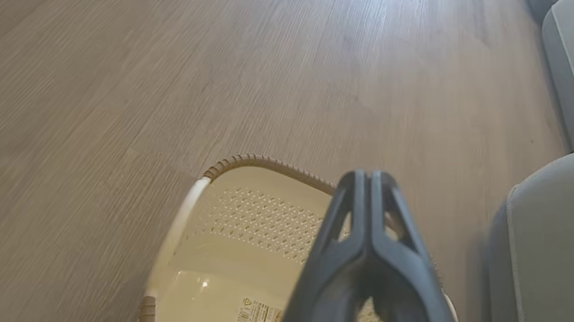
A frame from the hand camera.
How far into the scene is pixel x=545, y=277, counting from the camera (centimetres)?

57.1 centimetres or so.

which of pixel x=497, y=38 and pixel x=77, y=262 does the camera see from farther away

Pixel x=497, y=38 is further away.

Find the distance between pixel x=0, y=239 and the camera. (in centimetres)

Maybe 48.7 centimetres.

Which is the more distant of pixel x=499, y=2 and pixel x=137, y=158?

It would be pixel x=499, y=2.

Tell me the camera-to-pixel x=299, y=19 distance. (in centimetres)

I'd say 88.7 centimetres.

